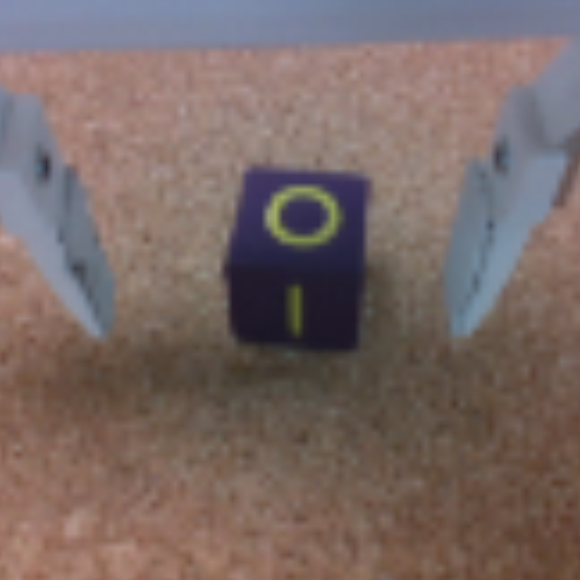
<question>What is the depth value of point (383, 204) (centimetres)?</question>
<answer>24.8 cm</answer>
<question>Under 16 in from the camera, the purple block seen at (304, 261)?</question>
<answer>yep</answer>
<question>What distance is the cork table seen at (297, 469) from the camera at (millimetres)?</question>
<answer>188 mm</answer>
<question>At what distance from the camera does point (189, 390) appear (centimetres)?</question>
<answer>20.3 cm</answer>
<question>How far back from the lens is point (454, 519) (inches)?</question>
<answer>7.1 in</answer>
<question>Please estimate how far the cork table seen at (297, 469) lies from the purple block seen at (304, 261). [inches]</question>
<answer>2.0 in</answer>
